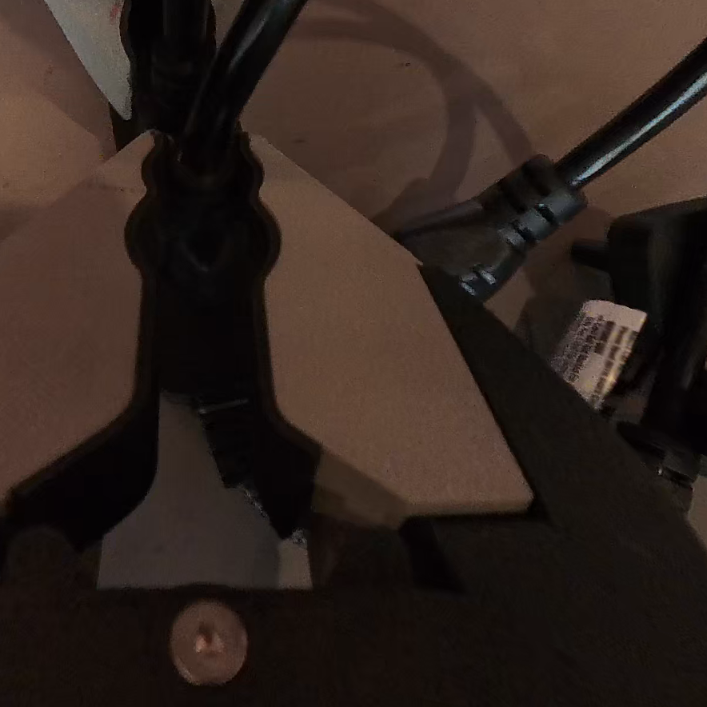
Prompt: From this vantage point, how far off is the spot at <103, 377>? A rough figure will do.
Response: 7 cm.

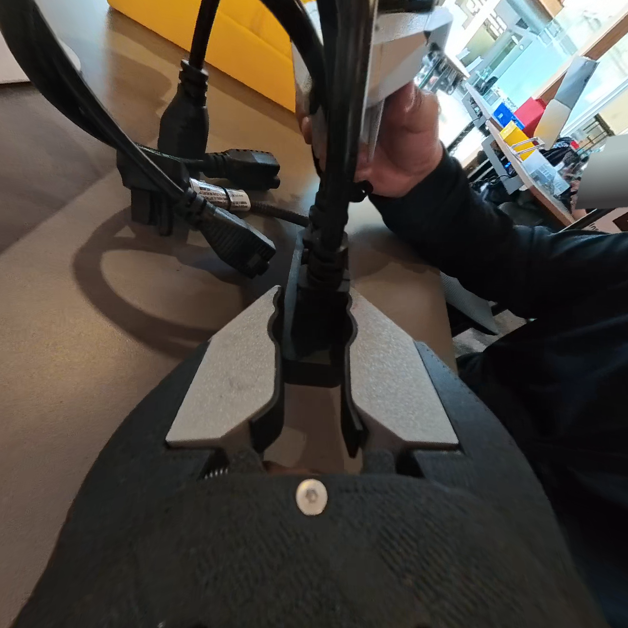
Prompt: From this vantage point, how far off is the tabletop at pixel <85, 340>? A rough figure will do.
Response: 13 cm.

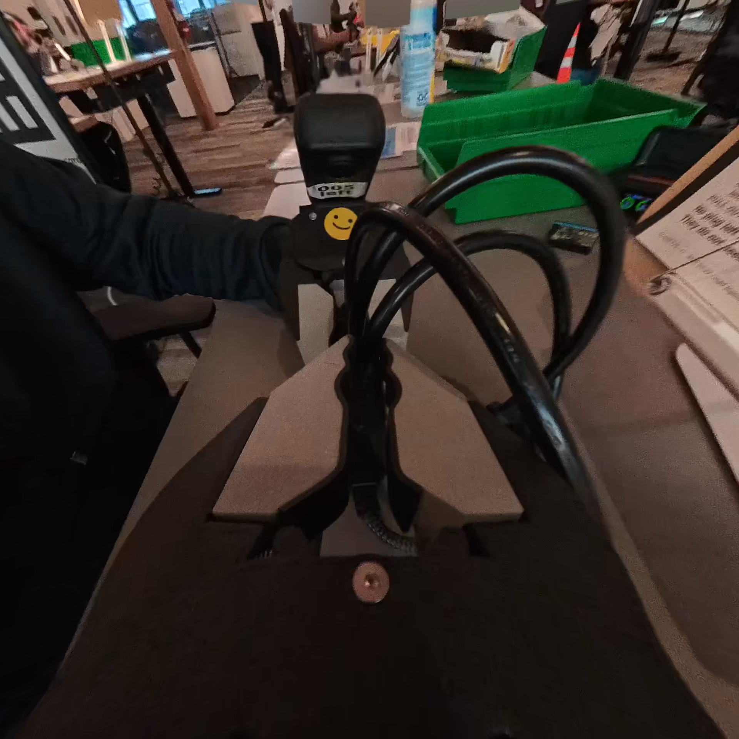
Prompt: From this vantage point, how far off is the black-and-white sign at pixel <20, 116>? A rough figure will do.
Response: 50 cm.

